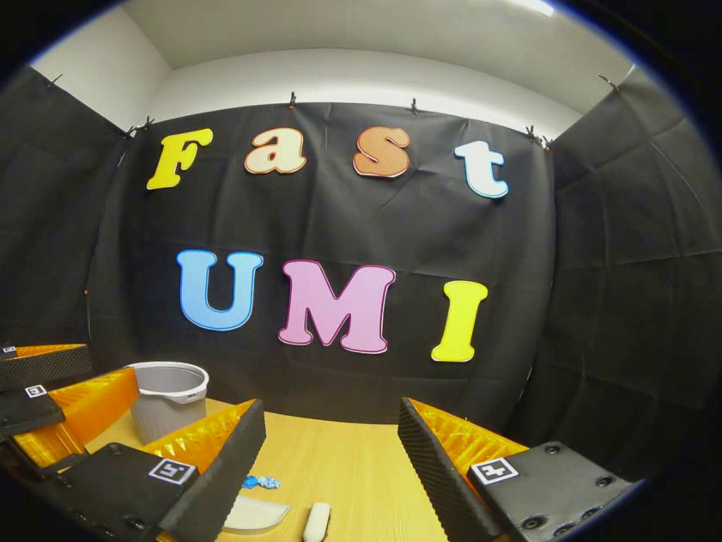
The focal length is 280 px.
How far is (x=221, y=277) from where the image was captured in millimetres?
860

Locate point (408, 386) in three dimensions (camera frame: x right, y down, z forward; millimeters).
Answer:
(171, 441, 851)

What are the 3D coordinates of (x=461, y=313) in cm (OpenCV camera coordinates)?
(34.1, 15.8, 87.2)

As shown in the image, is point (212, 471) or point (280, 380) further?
point (280, 380)

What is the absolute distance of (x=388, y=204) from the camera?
35.10 inches

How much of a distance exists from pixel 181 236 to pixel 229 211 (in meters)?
0.222

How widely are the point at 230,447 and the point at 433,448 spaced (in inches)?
3.10

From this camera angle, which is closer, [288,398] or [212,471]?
[212,471]

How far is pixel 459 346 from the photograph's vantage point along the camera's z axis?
34.04 inches

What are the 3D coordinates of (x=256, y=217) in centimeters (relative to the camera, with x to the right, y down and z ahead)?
(-35.5, -21.3, 88.1)

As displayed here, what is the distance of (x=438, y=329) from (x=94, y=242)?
4.862 ft

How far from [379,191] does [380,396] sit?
0.784 metres

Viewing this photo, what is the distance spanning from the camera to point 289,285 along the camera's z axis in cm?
85.9

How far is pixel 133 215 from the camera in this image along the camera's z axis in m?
0.857

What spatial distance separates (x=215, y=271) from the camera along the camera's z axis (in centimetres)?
86.0

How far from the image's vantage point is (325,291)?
856mm

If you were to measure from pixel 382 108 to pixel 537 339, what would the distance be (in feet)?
3.866

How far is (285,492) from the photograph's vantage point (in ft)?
1.228

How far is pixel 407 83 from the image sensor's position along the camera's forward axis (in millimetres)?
1005

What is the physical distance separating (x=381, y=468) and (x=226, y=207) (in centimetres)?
105.3

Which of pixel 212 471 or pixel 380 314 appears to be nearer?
pixel 212 471
